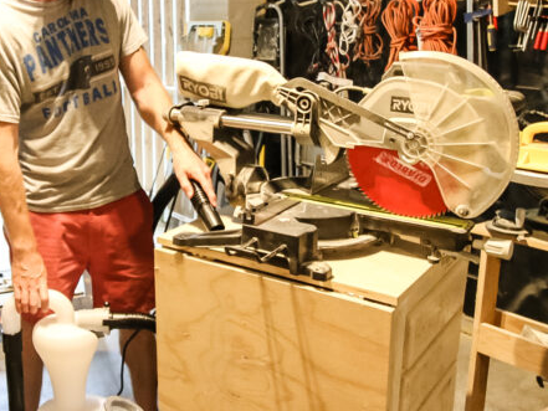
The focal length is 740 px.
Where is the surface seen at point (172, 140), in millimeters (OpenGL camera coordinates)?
(-267, 168, -1903)

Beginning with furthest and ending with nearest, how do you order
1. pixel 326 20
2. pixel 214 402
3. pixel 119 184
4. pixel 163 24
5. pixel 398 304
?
pixel 163 24, pixel 326 20, pixel 119 184, pixel 214 402, pixel 398 304

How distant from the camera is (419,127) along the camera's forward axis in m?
1.58

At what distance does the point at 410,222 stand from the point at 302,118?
1.11 ft

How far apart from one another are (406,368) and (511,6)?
1745mm

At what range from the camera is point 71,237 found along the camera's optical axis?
2.12 meters

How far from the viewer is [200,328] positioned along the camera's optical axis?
1756 millimetres

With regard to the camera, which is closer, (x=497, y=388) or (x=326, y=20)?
(x=497, y=388)

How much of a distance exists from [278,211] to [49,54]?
0.78 m

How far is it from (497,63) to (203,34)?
57.6 inches

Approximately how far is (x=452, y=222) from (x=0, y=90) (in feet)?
3.82

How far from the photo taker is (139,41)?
2.21 m

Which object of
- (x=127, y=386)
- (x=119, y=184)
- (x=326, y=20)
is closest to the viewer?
(x=119, y=184)

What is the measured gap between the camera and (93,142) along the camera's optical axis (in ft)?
6.85

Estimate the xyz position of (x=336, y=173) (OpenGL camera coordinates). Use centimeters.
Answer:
(14, 8, -180)

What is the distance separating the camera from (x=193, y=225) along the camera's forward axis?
183cm

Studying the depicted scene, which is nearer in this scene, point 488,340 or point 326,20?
point 488,340

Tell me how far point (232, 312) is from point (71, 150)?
0.72 m

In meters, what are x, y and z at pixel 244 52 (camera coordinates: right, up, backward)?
(-0.17, 0.81, -3.95)

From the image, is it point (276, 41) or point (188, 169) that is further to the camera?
point (276, 41)

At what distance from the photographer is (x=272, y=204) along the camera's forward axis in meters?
1.80

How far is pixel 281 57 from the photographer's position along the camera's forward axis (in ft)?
12.6

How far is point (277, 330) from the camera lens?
5.41 feet
